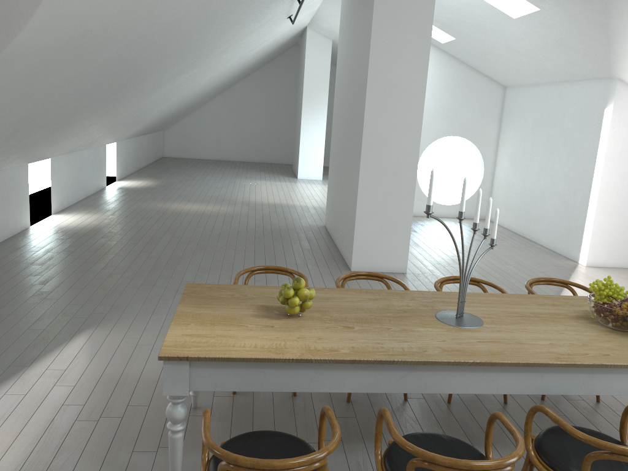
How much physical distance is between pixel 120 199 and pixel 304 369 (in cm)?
872

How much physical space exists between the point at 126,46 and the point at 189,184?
808cm

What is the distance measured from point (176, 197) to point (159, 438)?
8.27m

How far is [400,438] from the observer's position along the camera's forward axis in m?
2.04

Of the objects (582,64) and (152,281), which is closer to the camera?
(152,281)

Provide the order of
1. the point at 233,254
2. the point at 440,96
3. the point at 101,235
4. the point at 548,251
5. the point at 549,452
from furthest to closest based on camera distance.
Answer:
the point at 440,96
the point at 548,251
the point at 101,235
the point at 233,254
the point at 549,452

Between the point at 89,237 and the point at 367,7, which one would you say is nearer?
the point at 367,7

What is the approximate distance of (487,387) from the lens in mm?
2621

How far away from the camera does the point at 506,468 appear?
1.94m

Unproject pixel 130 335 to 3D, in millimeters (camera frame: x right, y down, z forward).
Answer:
(-1501, 948, 4443)

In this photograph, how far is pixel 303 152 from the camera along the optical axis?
50.2 ft

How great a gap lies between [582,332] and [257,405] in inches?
78.9

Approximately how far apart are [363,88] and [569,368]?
14.8ft

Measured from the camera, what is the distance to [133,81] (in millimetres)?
6678

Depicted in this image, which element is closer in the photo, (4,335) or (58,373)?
(58,373)

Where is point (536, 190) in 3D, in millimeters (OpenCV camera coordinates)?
(3763, -487, 9201)

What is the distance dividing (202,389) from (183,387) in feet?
0.28

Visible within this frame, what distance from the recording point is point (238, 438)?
234cm

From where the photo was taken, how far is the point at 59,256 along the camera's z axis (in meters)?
6.47

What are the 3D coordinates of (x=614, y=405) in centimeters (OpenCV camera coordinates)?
(213, 132, 385)

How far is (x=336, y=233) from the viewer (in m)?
8.00

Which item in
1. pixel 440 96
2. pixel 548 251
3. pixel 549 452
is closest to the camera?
pixel 549 452

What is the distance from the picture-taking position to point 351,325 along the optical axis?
286 centimetres
